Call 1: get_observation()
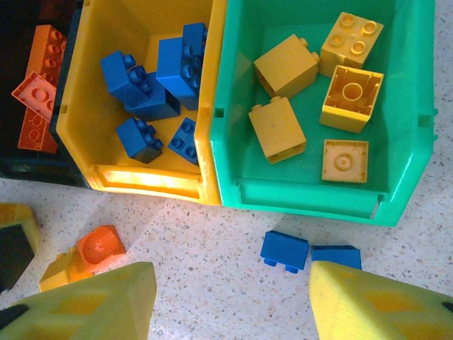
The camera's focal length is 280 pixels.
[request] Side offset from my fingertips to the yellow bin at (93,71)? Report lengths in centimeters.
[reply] left: 11.0
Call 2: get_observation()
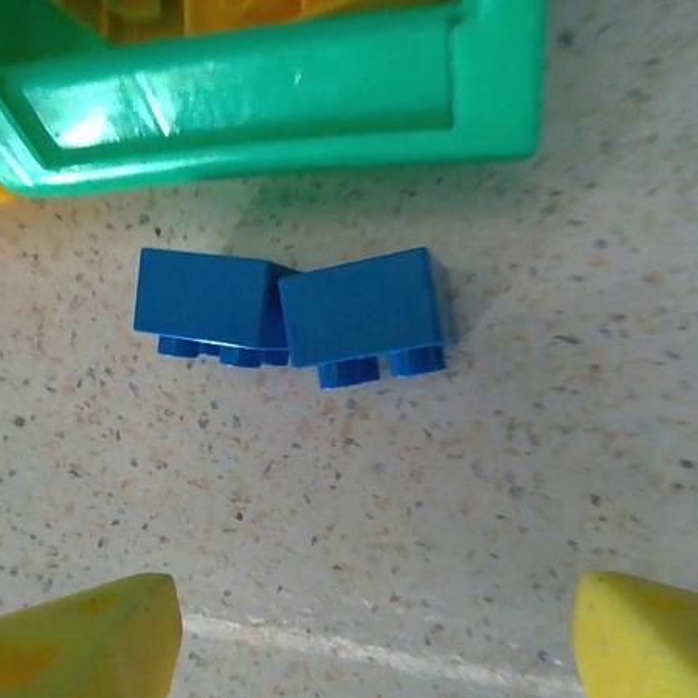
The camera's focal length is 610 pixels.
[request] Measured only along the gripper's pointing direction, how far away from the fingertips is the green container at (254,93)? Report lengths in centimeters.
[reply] 5.7
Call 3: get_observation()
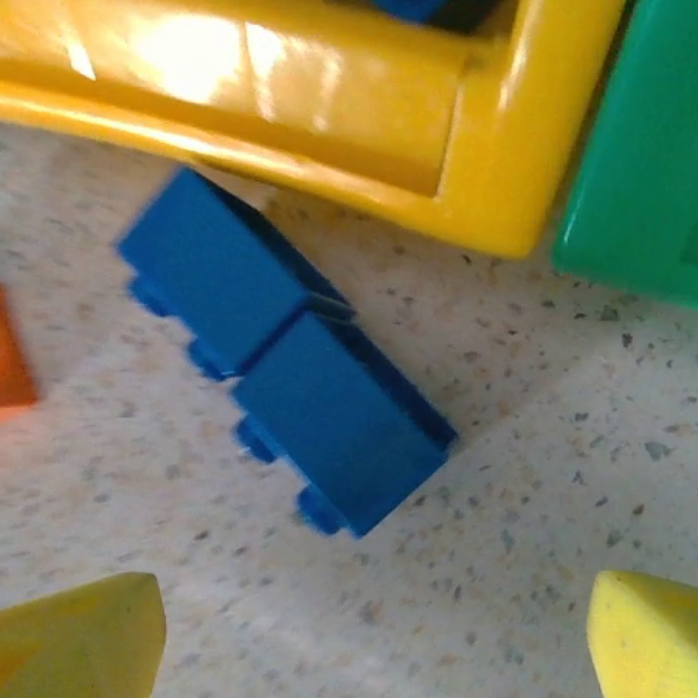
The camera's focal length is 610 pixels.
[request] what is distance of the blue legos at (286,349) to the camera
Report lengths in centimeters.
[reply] 9.6
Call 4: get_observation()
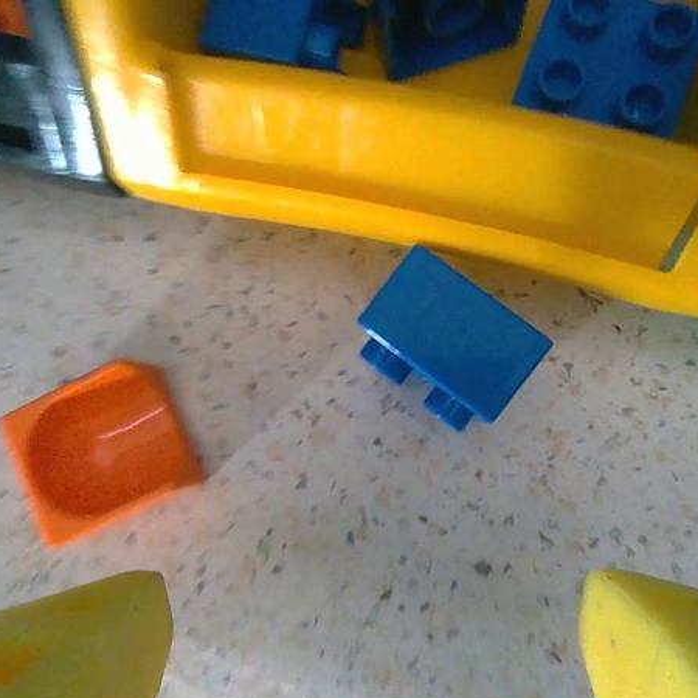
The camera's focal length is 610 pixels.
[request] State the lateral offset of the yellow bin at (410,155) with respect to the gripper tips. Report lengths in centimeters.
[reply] right: 0.6
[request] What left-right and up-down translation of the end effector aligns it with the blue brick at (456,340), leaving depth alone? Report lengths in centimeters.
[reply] right: 1.5; up: 2.9
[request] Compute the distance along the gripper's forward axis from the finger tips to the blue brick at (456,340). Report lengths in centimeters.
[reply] 3.4
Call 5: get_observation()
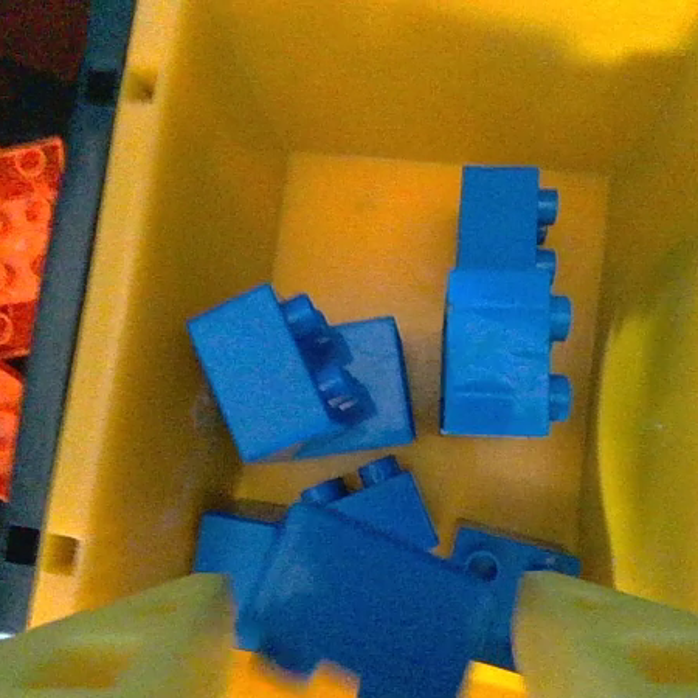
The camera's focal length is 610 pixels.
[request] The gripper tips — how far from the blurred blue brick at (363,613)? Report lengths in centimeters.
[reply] 0.2
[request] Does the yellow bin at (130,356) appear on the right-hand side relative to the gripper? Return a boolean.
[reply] false
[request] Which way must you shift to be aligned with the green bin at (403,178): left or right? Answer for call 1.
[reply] right
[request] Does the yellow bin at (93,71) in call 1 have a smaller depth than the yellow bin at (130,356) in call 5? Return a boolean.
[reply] false
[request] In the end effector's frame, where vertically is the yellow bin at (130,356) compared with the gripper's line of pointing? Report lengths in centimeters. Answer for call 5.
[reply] up: 2.6
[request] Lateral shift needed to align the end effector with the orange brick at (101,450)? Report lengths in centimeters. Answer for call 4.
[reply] left: 6.1
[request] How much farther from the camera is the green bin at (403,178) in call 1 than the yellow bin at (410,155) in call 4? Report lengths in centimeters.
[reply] 5.1
